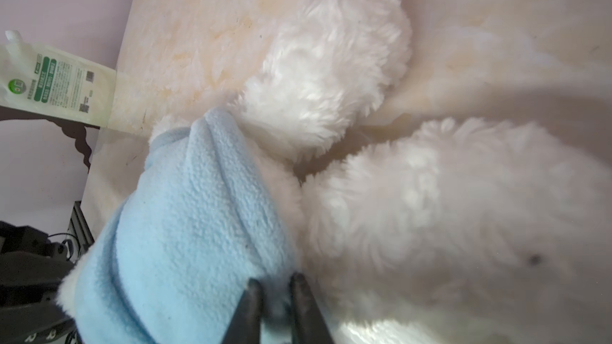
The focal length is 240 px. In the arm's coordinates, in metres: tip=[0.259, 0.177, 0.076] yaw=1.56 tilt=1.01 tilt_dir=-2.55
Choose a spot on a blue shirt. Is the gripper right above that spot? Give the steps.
Blue shirt: pixel (183, 243)
Where the gripper would land: (347, 268)
Offset right in the image ≈ -0.021 m
Offset up in the image ≈ 0.016 m
Image right, in the arm's axes = (cos(yaw), sin(yaw)) = (cos(1.56), sin(1.56)) = (0.011, 1.000)
Image up, in the arm's axes = (-sin(yaw), cos(yaw)) = (-1.000, 0.011)
Move = offset right × image right + offset up × image up = -0.021 × (0.011, 1.000) + 0.016 × (-1.000, 0.011) = (-0.016, -0.021) m
Goal = tip + move = (0.259, 0.177) + (-0.016, -0.021) = (0.243, 0.156) m
Length of the move = √((-0.016)² + (-0.021)²) = 0.026 m
Lined up (within 0.02 m)? 0.026 ≥ 0.02, so no
